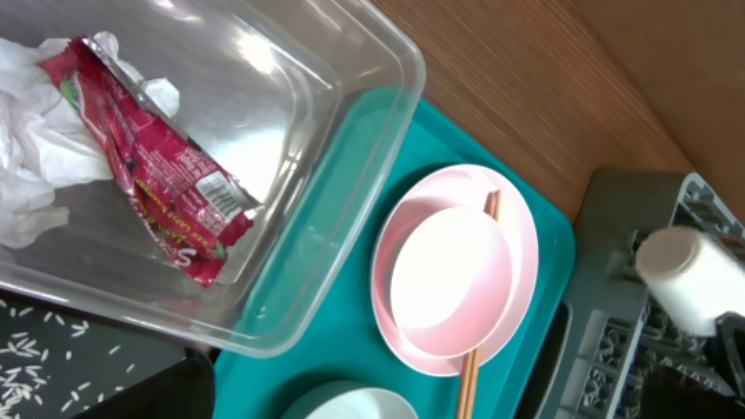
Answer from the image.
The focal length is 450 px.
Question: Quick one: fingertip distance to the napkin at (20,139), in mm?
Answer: 236 millimeters

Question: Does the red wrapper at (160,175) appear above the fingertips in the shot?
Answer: Yes

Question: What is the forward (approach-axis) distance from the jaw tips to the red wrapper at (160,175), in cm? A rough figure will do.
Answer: 16 centimeters

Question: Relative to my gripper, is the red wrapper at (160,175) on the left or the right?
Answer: Left

